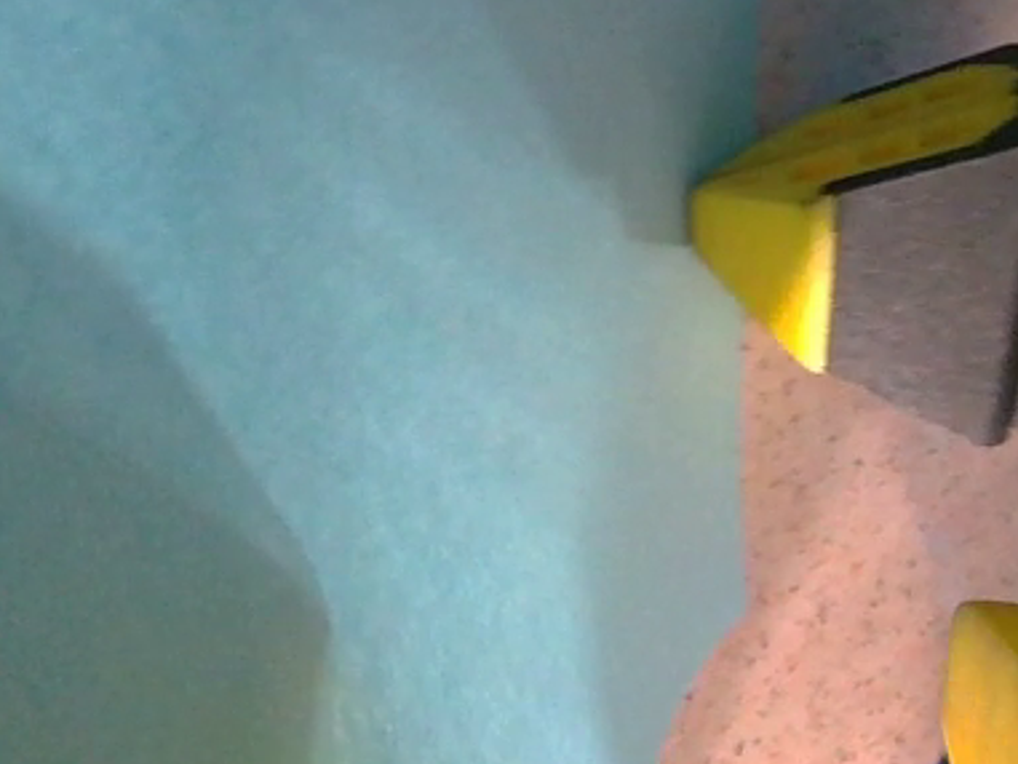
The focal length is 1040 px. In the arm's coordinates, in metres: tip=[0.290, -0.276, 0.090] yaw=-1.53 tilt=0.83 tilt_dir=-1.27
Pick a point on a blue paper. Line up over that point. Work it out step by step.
Blue paper: pixel (252, 28)
Going straight down, the gripper lands at: (219, 410)
Error right in the picture ≈ 0.009 m
Error up in the picture ≈ 0.052 m
Picture right, in the arm's axes = (cos(yaw), sin(yaw)) = (cos(-1.53), sin(-1.53)) = (0.041, -0.999)
Picture up, in the arm's axes = (-sin(yaw), cos(yaw)) = (0.999, 0.041)
Move = error right × picture right + error up × picture up = 0.009 × (0.041, -0.999) + 0.052 × (0.999, 0.041) = (0.052, -0.007) m
New position = tip + move = (0.290, -0.276) + (0.052, -0.007) = (0.342, -0.283) m
Length of the move = √(0.052² + (-0.007)²) = 0.052 m
Already lined up (within 0.02 m)? 0.052 ≥ 0.02, so no
